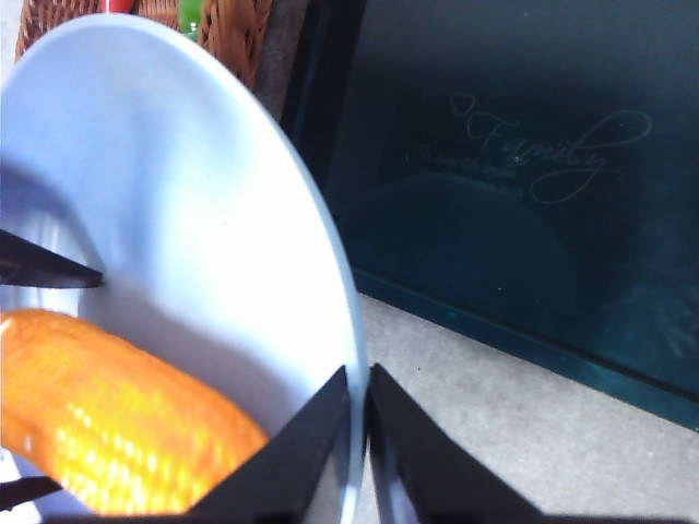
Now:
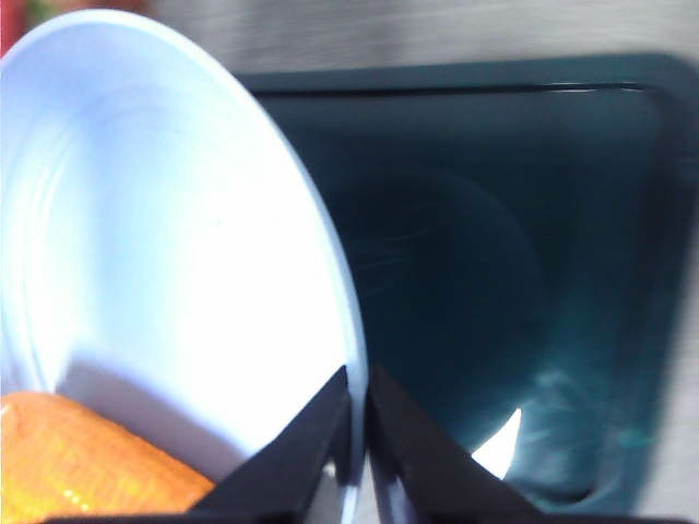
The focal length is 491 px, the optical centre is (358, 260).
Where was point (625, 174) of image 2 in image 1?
out of view
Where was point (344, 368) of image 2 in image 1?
on the gripper
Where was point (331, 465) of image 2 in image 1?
on the gripper
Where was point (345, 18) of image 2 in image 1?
out of view
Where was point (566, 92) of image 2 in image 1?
out of view
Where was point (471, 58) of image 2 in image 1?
out of view
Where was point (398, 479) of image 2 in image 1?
on the gripper
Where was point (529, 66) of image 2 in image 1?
out of view
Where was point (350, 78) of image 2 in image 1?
out of view
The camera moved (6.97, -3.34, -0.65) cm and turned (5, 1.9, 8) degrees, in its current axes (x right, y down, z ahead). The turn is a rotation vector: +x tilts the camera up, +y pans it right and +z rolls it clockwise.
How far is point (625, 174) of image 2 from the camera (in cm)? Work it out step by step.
Same point in image 1: out of view, so can't triangulate
Depth ~ 16.4 cm
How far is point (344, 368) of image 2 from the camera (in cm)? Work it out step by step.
Same point in image 1: it moves with the camera, so can't triangulate
Depth ~ 11.9 cm
